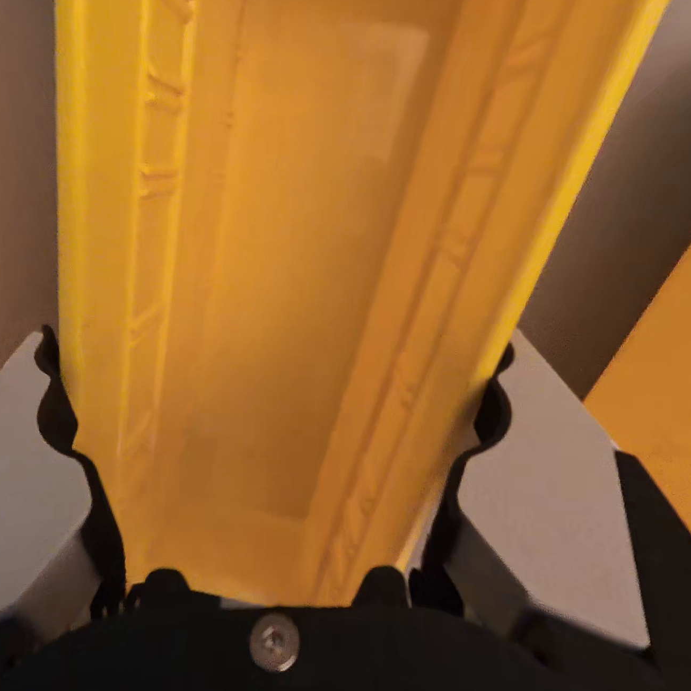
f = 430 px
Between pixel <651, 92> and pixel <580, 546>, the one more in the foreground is pixel <580, 546>.
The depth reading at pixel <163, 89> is 111 mm.
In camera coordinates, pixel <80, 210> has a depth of 89 mm.
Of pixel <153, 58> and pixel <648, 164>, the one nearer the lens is pixel <153, 58>.
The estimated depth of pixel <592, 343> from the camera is 221 mm.
